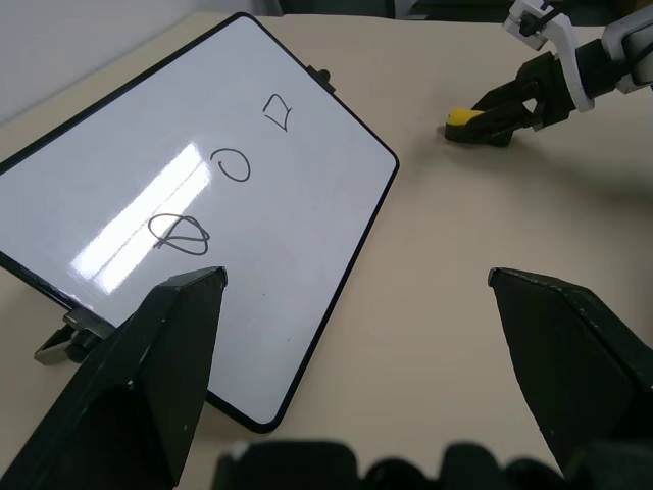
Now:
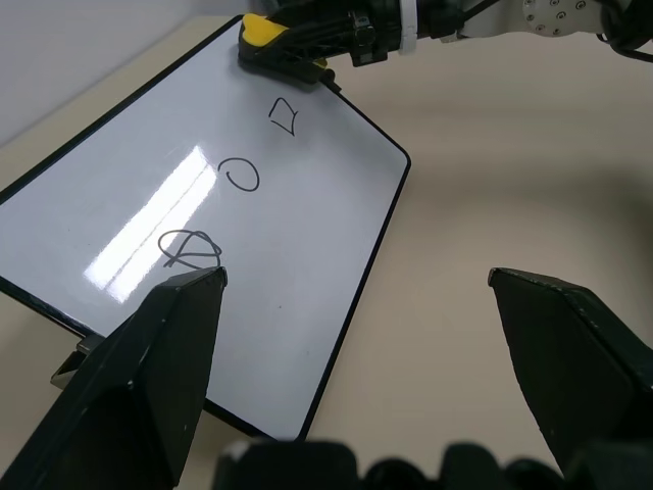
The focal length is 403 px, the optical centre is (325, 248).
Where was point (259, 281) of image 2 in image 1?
[246, 268]
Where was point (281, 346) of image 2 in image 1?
[263, 332]
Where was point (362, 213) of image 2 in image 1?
[349, 210]
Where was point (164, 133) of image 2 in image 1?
[160, 121]
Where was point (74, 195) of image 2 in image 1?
[70, 175]
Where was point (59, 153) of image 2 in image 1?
[57, 134]
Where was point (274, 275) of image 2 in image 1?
[261, 263]
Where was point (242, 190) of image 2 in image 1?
[233, 180]
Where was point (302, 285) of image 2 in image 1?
[287, 275]
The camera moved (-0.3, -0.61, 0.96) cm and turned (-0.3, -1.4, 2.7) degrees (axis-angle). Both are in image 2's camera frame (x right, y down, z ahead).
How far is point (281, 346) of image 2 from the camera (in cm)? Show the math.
Match in image 1: (263, 332)
Lens distortion: small
Corrected for the turn = (263, 332) rotated by (0.3, 1.4, -2.7) degrees = (277, 332)
Disparity in y = 332 − 346 = -14 px
Pixels from centre = 332 − 248 = 84 px
Depth = (focal length × move down − pixels from centre × move ahead) ÷ disparity = (403 × (-0.61) − 84 × 0.96) ÷ (-14) = (-245.83 − 80.64) ÷ (-14) = -326.47 ÷ (-14) = 23.3 cm
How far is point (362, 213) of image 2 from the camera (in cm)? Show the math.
Match in image 1: (349, 210)
Lens distortion: small
Corrected for the turn = (349, 210) rotated by (0.3, 1.4, -2.7) degrees = (357, 206)
Disparity in y = 206 − 213 = -7 px, too small to triangulate
Estimated depth ≈ 30.7 cm
